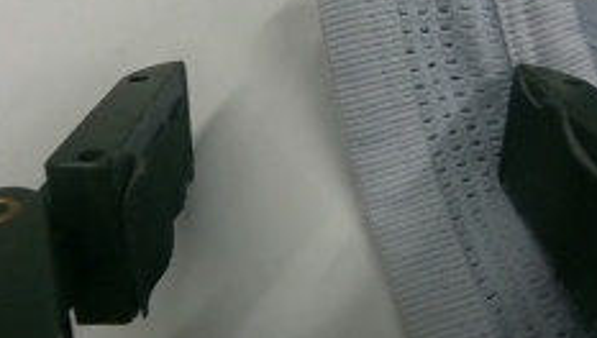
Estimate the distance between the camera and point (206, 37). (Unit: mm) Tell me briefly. Depth: 115 mm.
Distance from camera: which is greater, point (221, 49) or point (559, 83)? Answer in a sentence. That would be point (221, 49).
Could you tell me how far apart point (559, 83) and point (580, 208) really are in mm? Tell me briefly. About 21 mm, straight-line.
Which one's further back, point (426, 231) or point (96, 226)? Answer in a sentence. I think point (426, 231).
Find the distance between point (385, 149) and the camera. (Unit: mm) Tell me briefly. 106 mm from the camera.
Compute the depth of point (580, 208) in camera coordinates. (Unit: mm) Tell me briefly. Approximately 70 mm.
